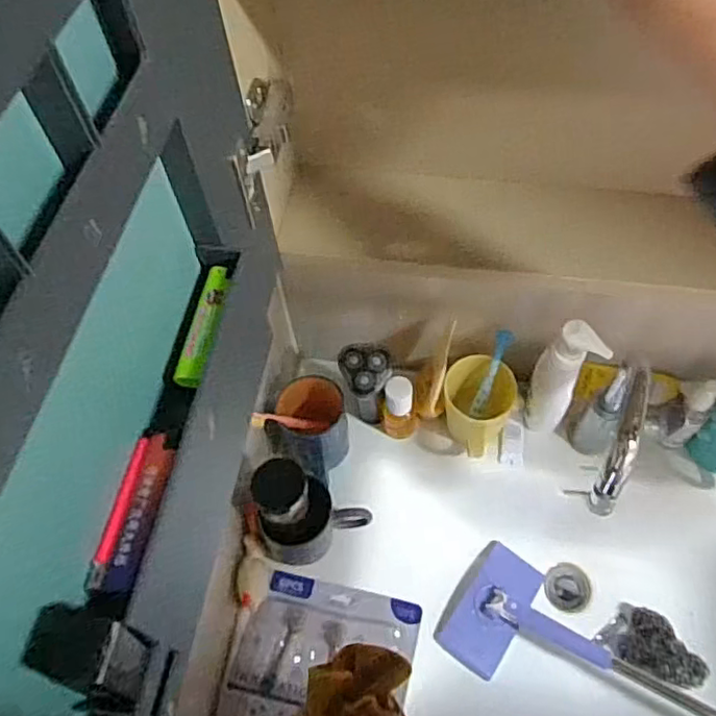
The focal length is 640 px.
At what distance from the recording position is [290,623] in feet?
2.355

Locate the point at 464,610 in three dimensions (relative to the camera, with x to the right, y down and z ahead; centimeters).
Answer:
(13.9, 32.5, 83.0)

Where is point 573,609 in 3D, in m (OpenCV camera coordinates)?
(0.291, 0.338, 0.853)

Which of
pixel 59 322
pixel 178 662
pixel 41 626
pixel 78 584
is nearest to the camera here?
pixel 59 322

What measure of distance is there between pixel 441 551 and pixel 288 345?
0.339 metres

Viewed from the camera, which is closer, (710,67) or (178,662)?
(710,67)

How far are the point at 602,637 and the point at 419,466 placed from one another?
0.323 meters

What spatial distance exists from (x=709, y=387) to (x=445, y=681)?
46.9 centimetres

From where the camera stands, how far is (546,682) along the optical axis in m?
0.767

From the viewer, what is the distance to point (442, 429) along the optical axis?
0.835 meters

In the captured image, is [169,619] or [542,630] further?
[542,630]

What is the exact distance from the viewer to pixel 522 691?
76.9 centimetres

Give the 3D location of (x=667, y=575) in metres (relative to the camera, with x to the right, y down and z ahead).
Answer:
(0.415, 0.292, 0.838)

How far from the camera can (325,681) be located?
48.8 cm

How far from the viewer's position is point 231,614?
0.714m

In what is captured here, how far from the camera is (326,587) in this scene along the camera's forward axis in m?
0.748

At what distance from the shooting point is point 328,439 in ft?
2.591

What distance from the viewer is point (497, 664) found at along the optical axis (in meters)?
0.794

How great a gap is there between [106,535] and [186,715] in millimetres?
416

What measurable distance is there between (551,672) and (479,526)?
19.7 cm

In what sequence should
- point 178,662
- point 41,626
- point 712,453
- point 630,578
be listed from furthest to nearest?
point 630,578, point 712,453, point 178,662, point 41,626

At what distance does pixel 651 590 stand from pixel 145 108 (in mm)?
853

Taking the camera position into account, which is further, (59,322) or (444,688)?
(444,688)
